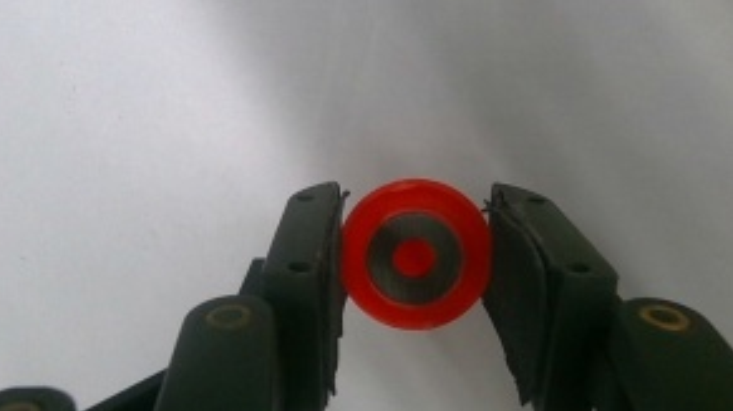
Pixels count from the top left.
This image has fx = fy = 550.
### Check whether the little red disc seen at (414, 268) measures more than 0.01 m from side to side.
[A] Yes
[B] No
A

